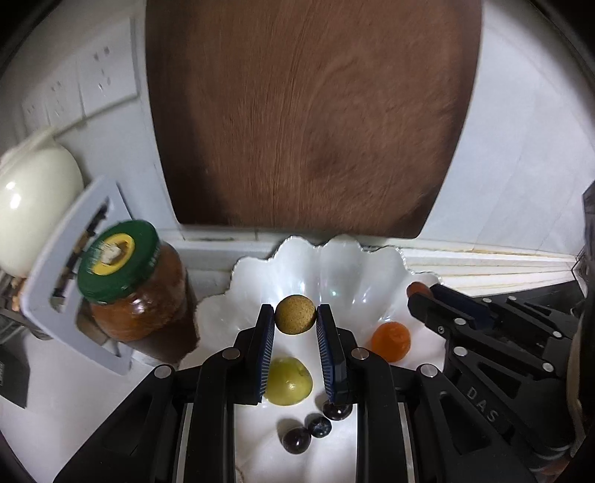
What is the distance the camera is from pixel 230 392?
0.209ft

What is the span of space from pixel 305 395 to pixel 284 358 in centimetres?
4.0

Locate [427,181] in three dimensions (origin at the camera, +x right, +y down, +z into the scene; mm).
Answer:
(121, -65, 177)

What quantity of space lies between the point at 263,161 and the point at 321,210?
7.0 cm

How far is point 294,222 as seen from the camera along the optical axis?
22.1 cm

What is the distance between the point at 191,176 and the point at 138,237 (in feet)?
0.241

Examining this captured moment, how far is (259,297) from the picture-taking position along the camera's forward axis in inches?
9.29

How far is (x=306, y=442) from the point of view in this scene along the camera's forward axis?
0.149 meters

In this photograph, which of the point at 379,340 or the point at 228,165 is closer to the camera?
the point at 228,165

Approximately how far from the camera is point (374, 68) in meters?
0.115

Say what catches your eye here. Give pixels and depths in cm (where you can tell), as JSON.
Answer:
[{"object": "green fruit", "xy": [288, 382], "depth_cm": 16.8}, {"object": "green-lidded jar", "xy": [130, 282], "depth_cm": 12.4}, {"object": "cream teapot", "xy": [33, 215]}, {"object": "orange fruit", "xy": [391, 340], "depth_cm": 20.5}, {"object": "grey rack", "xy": [74, 282]}, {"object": "white scalloped bowl", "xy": [327, 268], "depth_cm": 26.7}]

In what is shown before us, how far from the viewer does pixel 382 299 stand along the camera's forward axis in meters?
0.262

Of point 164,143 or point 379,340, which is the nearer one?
point 164,143

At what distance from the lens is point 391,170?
0.175 metres

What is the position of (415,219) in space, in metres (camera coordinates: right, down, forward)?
(0.123, -0.034, 0.209)

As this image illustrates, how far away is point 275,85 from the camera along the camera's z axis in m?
0.129

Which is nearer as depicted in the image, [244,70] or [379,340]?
[244,70]

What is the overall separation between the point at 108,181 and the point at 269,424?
0.992 feet
